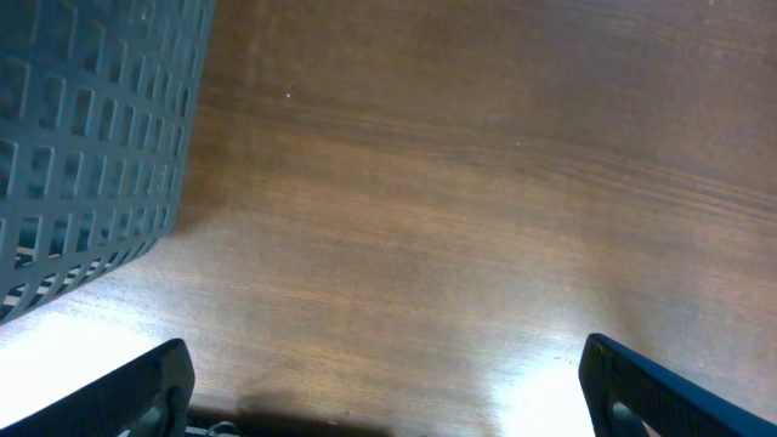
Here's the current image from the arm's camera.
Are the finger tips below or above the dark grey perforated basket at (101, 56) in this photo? Below.
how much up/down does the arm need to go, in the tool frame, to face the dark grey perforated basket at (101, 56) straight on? Up: 58 mm.
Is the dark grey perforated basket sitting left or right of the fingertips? Left.
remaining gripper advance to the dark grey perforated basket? 174 mm.
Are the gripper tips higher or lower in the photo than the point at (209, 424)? Higher.
